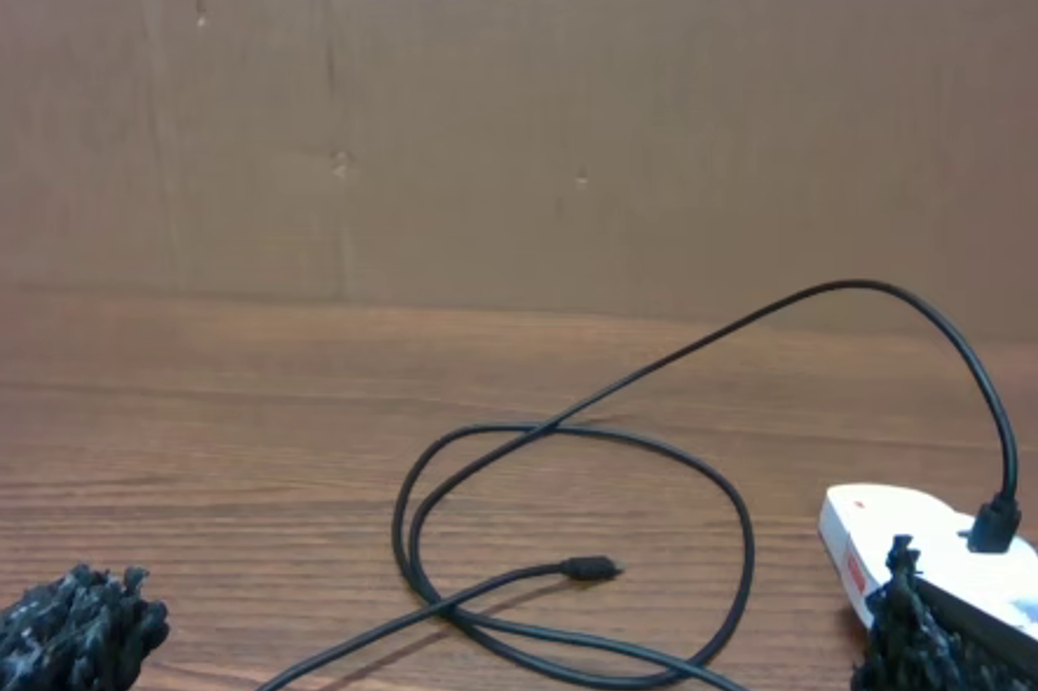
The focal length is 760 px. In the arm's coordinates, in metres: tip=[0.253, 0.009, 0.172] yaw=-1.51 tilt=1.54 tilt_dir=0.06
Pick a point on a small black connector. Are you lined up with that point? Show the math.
Small black connector: at (996, 521)
Where the gripper would land, going straight down: below the image
Error right in the image ≈ 0.189 m
Error up in the image ≈ 0.161 m
Image right, in the arm's axes = (cos(yaw), sin(yaw)) = (cos(-1.51), sin(-1.51)) = (0.061, -0.998)
Image up, in the arm's axes = (-sin(yaw), cos(yaw)) = (0.998, 0.061)
Move = error right × image right + error up × image up = 0.189 × (0.061, -0.998) + 0.161 × (0.998, 0.061) = (0.172, -0.179) m
New position = tip + move = (0.253, 0.009) + (0.172, -0.179) = (0.425, -0.170) m
Distance to move = √(0.172² + (-0.179)²) = 0.248 m
Lined up (within 0.02 m)? 0.248 ≥ 0.02, so no
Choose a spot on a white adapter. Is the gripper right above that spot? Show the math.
White adapter: at (872, 511)
Where the gripper would land, going straight down: below the image
Error right in the image ≈ 0.176 m
Error up in the image ≈ 0.219 m
Image right, in the arm's axes = (cos(yaw), sin(yaw)) = (cos(-1.51), sin(-1.51)) = (0.061, -0.998)
Image up, in the arm's axes = (-sin(yaw), cos(yaw)) = (0.998, 0.061)
Move = error right × image right + error up × image up = 0.176 × (0.061, -0.998) + 0.219 × (0.998, 0.061) = (0.229, -0.162) m
New position = tip + move = (0.253, 0.009) + (0.229, -0.162) = (0.482, -0.153) m
Distance to move = √(0.229² + (-0.162)²) = 0.281 m
Lined up (within 0.02 m)? 0.281 ≥ 0.02, so no
